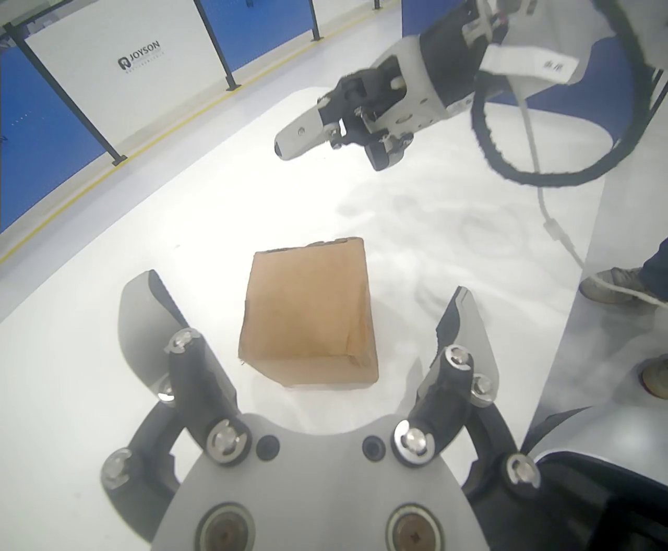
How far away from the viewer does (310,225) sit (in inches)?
12.44

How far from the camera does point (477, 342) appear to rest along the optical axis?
9.3 centimetres

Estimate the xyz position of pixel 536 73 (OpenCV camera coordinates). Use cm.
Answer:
(8.4, -8.0, 8.9)

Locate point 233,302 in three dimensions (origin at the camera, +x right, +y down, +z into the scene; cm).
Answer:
(-10.1, 3.0, 27.7)

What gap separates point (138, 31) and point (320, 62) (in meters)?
1.701

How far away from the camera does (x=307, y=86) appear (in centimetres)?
227.4

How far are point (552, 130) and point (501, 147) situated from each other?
0.083 metres

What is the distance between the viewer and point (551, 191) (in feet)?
0.852

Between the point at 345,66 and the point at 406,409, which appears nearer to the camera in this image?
the point at 406,409

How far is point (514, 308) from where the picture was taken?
0.203 meters

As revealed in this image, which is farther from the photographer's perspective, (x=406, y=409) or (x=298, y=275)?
(x=406, y=409)

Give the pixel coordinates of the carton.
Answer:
(307, 312)

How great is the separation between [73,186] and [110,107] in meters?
0.778

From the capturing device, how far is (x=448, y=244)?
0.252 meters

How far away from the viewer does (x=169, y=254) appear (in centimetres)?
34.5

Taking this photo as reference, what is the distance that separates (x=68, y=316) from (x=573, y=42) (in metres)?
0.532

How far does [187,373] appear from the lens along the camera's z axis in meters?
0.077

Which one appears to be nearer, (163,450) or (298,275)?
(163,450)
